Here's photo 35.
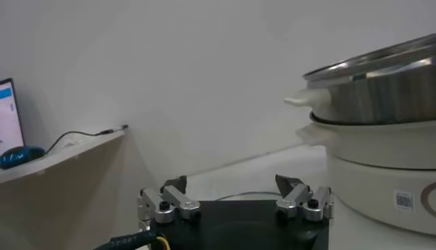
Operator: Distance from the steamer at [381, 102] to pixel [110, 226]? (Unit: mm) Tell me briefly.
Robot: approx 879 mm
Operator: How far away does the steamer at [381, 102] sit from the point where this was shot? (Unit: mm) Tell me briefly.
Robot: I'd say 245 mm.
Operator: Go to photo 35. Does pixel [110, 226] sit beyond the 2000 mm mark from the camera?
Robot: no
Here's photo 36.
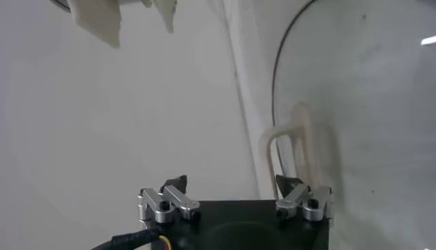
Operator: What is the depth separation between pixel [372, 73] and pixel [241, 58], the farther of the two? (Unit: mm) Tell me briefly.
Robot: I'd say 319 mm.
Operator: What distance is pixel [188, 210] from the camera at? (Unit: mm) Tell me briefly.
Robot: 156 mm.
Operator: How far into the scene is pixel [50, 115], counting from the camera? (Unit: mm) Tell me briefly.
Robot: It's 510 mm away.
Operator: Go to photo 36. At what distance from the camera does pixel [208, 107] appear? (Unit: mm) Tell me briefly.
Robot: Looks like 555 mm.
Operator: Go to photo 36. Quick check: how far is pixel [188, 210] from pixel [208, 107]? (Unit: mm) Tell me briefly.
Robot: Best guess: 414 mm.
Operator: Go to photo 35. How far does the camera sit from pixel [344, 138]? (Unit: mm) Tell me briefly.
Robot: It's 301 mm away.
